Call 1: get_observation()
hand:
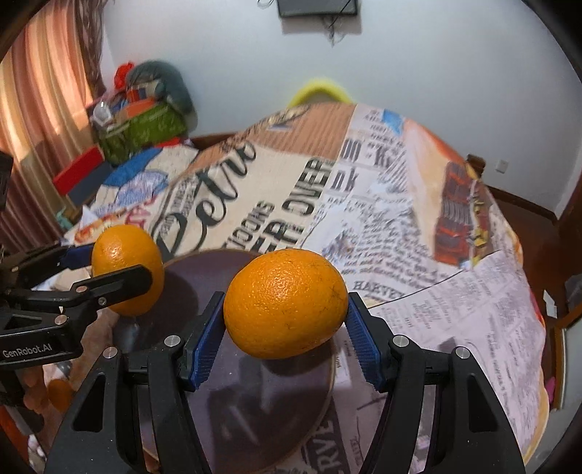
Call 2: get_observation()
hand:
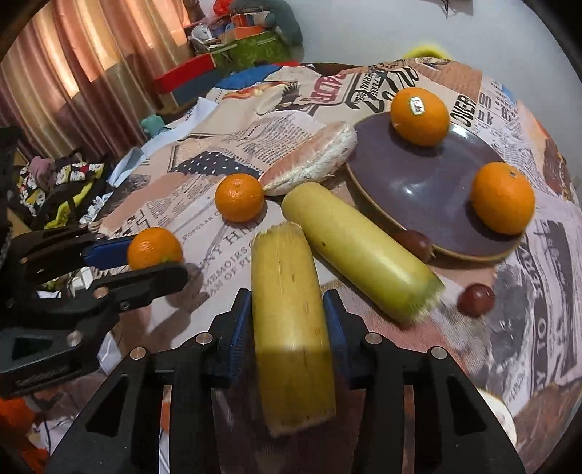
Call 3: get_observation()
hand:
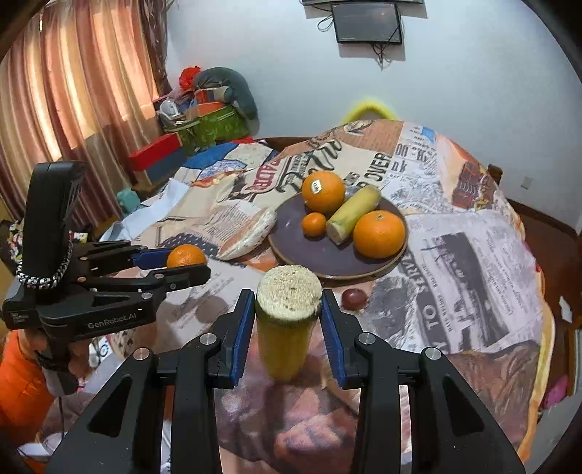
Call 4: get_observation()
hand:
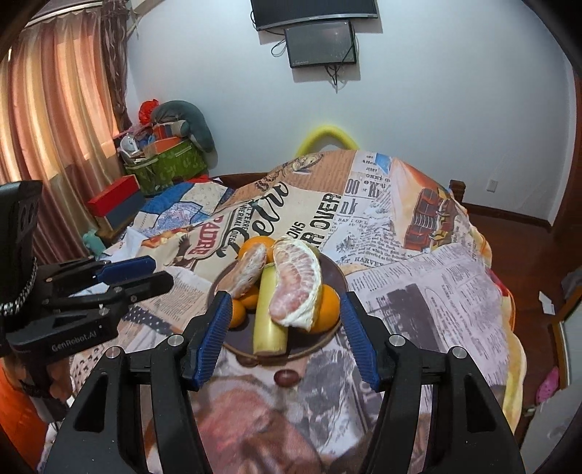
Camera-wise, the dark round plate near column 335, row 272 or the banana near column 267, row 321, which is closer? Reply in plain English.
The banana.
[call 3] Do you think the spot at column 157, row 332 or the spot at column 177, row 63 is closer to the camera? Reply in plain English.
The spot at column 157, row 332 is the nearer one.
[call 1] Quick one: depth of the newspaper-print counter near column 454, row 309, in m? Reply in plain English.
It's 0.152 m away.
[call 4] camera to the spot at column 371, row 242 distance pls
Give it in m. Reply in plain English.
I'd estimate 0.365 m.
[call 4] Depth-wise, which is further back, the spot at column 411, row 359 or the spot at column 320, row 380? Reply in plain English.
The spot at column 320, row 380, by depth.
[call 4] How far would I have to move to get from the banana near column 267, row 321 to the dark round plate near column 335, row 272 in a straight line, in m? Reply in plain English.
~0.133 m
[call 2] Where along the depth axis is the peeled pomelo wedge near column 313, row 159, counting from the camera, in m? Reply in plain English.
0.155 m from the camera.
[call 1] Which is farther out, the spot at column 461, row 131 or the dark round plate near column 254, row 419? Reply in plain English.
That would be the spot at column 461, row 131.
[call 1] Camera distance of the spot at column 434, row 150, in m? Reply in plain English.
The spot at column 434, row 150 sits about 0.332 m away.
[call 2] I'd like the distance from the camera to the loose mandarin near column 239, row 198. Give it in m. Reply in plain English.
About 0.151 m.
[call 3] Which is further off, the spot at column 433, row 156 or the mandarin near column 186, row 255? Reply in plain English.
the spot at column 433, row 156
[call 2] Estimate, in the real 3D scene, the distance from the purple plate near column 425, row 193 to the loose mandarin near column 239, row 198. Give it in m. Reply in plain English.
Looks like 0.149 m.
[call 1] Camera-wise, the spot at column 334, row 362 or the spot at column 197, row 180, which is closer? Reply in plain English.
The spot at column 334, row 362 is closer.
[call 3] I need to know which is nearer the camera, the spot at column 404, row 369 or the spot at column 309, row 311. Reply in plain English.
The spot at column 404, row 369 is in front.
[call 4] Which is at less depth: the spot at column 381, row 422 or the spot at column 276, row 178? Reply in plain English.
I'd say the spot at column 381, row 422.
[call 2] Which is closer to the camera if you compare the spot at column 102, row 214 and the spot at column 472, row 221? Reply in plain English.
That's the spot at column 472, row 221.
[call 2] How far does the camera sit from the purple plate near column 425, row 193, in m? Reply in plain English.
Approximately 0.157 m.
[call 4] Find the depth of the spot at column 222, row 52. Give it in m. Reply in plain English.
The camera is 1.100 m from the spot at column 222, row 52.
